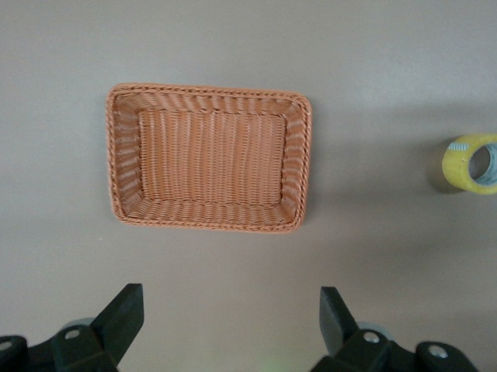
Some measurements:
Input: Approach-axis distance from fingertips to the basket at 204,156, please. Measure in mm. A rough figure will do. Digits only.
Output: 418
Input: How far left or right should I steer the arm to line up with the basket at 204,156 in mm? A rough figure will do. Digits only. Positive means right.
Output: -79
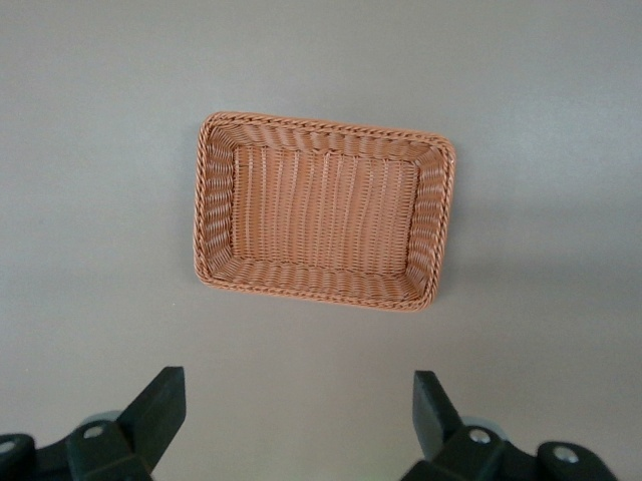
Input: Approach-axis distance from fingertips to the basket at 317,209, please. Measure in mm. A rough figure will do. Digits only.
Output: 432
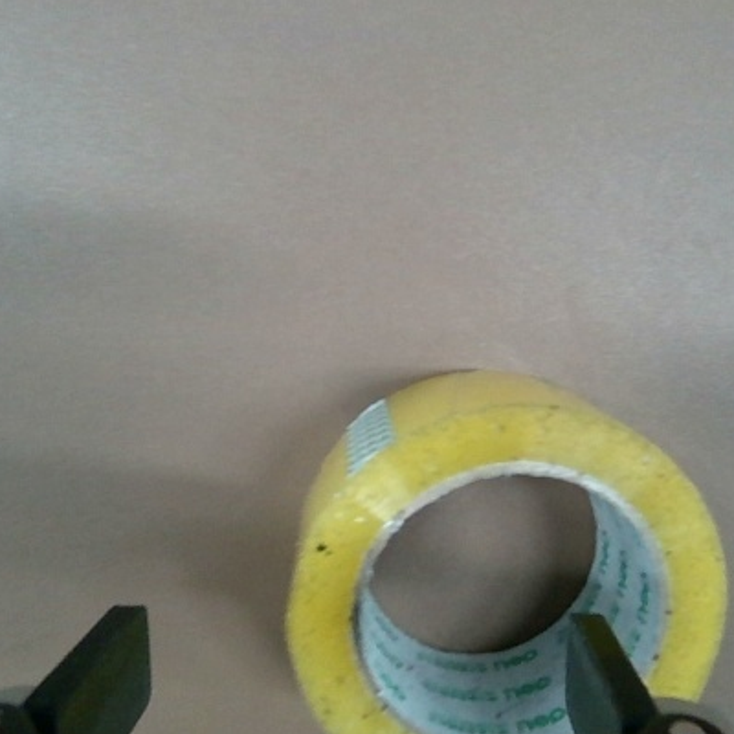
Input: Approach-axis distance from fingertips to the tape at 465,731, please. Measure in mm. A rough figure will do. Digits only.
Output: 21
